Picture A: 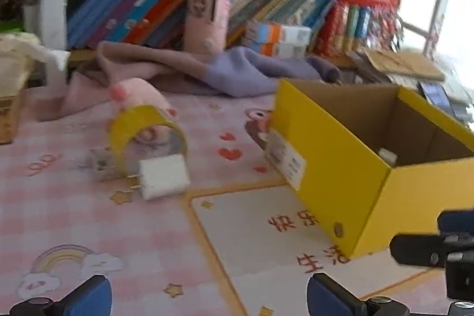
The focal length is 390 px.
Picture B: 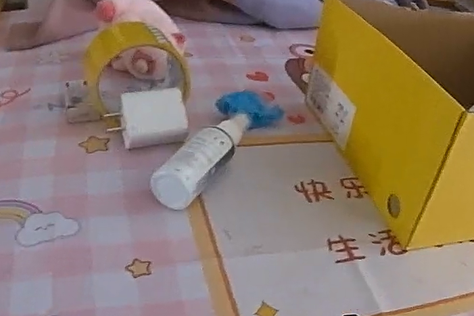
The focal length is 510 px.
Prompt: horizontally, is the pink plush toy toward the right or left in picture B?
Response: left

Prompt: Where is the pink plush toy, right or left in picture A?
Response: left

